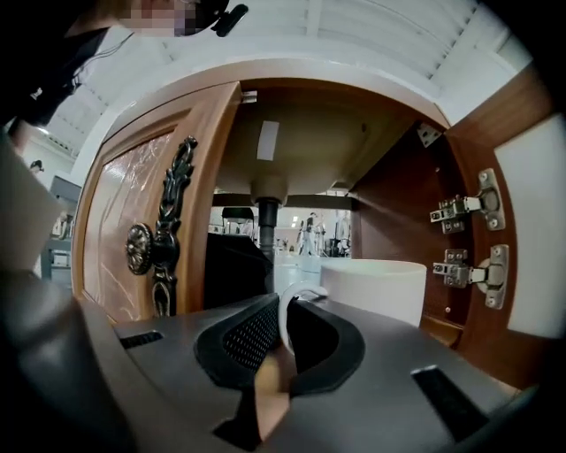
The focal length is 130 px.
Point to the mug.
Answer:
[372,287]

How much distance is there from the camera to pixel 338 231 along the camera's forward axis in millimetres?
4468

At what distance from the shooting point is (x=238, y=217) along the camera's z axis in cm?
166.8
